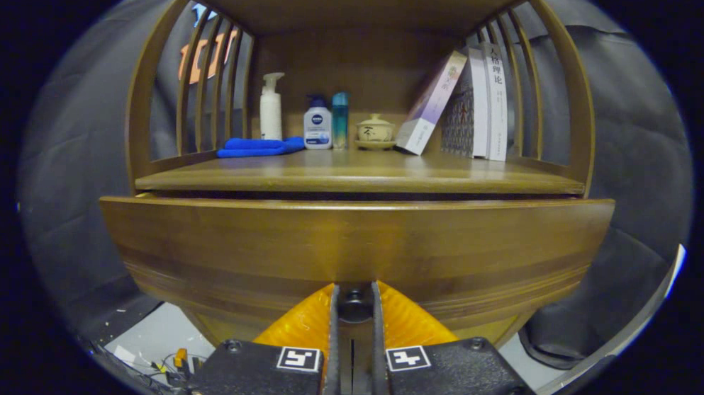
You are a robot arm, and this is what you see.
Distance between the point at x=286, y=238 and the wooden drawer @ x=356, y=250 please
45mm
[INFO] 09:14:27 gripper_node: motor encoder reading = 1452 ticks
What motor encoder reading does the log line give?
The motor encoder reading is 1452 ticks.
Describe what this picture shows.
A gripper with orange fingers is in front of a wooden shelf unit with a drawer, and the shelf holds bottles, a blue cloth, a small lidded pot and some books.
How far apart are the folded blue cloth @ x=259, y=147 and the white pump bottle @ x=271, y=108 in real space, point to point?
113mm
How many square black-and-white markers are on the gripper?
There are two square markers on the gripper.
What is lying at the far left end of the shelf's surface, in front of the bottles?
A blue cloth
